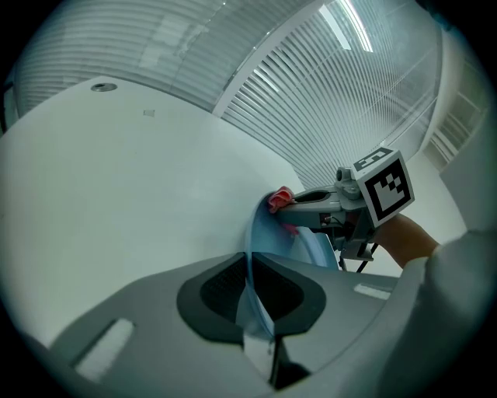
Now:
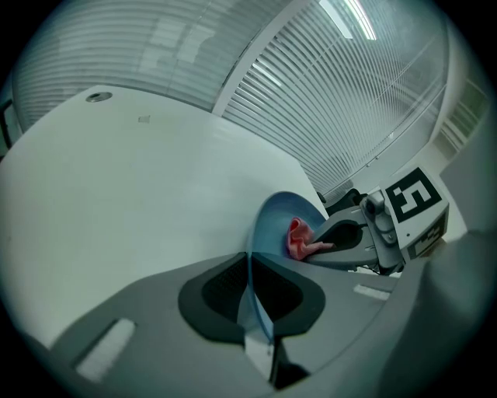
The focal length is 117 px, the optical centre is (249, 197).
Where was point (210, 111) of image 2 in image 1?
[210, 112]
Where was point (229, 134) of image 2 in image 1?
[227, 135]
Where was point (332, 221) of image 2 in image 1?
moved
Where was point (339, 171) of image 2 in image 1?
[331, 177]
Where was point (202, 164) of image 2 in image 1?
[202, 160]
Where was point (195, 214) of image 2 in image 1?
[195, 205]
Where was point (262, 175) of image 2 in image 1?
[257, 175]
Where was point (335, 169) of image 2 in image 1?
[327, 175]
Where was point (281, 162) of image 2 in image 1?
[275, 165]
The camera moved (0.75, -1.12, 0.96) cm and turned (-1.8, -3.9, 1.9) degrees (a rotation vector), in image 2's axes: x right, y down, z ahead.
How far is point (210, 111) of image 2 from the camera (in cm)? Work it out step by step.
In image 1: (210, 112)
Lens distortion: too large to triangulate
Depth by eye ≈ 29.9 cm
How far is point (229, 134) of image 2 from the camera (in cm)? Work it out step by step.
In image 1: (227, 135)
Lens distortion: too large to triangulate
Depth by eye ≈ 27.9 cm
